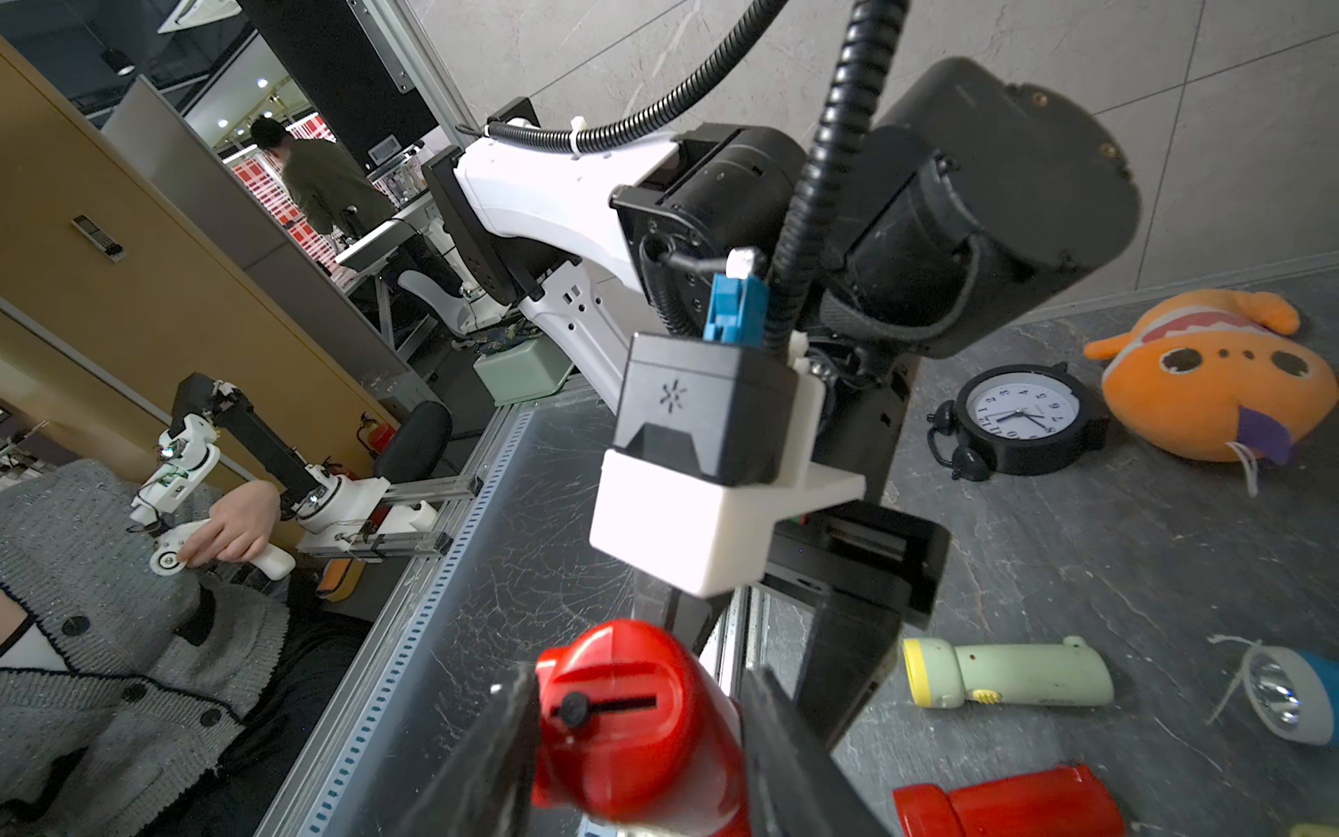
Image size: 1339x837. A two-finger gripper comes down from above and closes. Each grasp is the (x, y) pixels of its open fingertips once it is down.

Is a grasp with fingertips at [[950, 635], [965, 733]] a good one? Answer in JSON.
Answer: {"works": true}

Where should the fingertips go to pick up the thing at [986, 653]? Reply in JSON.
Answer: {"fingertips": [[984, 641], [1015, 725]]}

